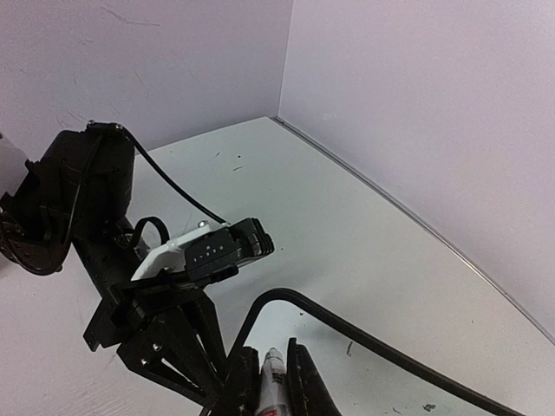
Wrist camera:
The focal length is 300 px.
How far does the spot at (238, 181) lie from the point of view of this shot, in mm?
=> approximately 540 mm
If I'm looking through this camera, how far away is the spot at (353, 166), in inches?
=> approximately 25.4 in
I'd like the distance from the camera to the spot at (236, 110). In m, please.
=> approximately 0.700 m
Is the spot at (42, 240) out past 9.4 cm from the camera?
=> yes
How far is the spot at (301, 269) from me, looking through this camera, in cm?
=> approximately 41.2 cm
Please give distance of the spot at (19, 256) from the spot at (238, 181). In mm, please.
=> approximately 397 mm
